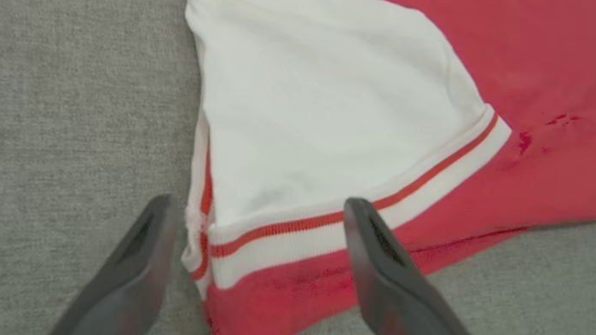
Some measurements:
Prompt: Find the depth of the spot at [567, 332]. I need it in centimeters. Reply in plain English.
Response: The depth is 20.3 centimetres.

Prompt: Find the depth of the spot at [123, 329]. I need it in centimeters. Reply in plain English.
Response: The depth is 6.9 centimetres.

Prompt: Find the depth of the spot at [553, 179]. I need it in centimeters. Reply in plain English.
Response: The depth is 22.7 centimetres.

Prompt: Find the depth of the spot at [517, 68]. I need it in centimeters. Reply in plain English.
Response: The depth is 26.2 centimetres.

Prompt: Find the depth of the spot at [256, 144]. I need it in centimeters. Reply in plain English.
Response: The depth is 14.5 centimetres.

